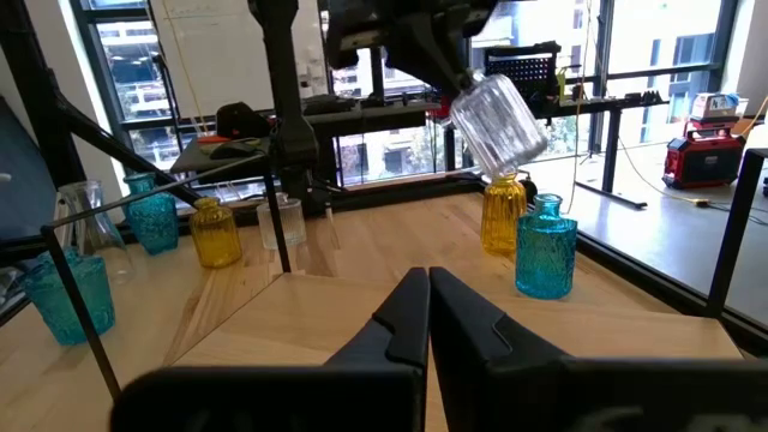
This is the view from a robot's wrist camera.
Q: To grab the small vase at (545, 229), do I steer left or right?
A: Right.
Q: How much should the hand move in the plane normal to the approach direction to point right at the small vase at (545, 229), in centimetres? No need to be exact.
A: 15 cm to the right, 10 cm down.
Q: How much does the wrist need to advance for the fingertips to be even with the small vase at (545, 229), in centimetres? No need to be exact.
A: About 29 cm.
